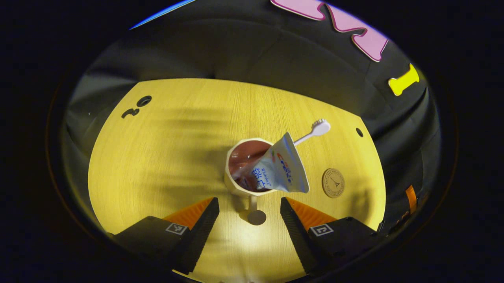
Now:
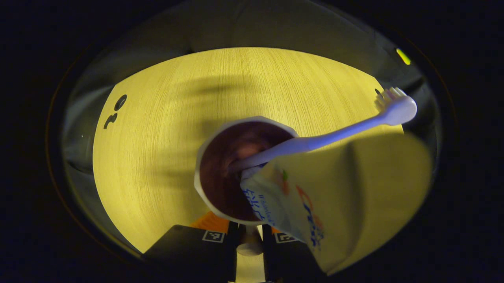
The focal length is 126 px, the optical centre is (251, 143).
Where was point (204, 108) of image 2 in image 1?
[219, 128]
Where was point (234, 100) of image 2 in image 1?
[242, 128]
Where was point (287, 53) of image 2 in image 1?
[286, 96]
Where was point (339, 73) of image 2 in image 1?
[324, 115]
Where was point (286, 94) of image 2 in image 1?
[278, 129]
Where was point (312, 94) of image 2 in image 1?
[297, 131]
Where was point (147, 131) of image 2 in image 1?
[168, 132]
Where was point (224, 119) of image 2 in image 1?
[232, 139]
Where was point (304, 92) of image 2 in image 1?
[291, 128]
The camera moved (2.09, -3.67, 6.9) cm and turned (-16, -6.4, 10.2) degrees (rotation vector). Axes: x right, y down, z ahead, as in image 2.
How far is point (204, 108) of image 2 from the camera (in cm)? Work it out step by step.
In image 1: (219, 128)
Lens distortion: too large to triangulate
Depth: about 17.9 cm
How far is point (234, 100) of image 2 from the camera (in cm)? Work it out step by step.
In image 1: (242, 128)
Lens distortion: too large to triangulate
Depth: about 18.7 cm
